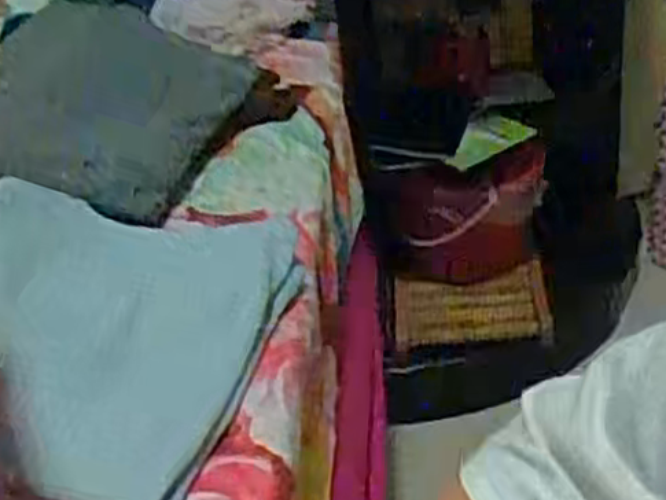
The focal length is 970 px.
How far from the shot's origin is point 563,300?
1.37m

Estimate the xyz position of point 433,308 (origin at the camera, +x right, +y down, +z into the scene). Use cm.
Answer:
(13.5, 7.8, 127.9)

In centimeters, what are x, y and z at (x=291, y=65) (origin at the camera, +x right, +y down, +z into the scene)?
(-4.3, -21.7, 118.0)

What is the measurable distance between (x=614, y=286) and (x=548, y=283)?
11.9 centimetres

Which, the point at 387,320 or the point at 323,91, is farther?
the point at 387,320

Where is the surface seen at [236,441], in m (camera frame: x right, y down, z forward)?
(-0.059, 0.124, 0.645)

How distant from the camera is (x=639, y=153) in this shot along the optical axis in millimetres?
1511

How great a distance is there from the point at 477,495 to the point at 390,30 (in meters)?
0.99

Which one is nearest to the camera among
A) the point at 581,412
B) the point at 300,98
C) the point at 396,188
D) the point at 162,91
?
the point at 581,412

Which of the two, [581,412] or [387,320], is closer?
[581,412]

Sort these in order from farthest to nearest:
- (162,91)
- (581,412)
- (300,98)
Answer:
(300,98) > (162,91) > (581,412)

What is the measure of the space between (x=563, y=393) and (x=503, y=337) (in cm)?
101.0

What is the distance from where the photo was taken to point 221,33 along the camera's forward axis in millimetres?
1166

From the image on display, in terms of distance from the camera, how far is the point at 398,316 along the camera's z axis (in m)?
1.26

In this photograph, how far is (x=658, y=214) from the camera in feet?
4.99

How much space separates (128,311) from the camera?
735 mm

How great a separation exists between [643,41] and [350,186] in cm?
45.7

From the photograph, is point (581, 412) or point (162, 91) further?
point (162, 91)

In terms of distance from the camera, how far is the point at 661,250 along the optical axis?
1.56 m

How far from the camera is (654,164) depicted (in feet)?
4.88

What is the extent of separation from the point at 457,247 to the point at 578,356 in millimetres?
294

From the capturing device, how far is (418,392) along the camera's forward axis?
1314mm

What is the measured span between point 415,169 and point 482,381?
13.34 inches
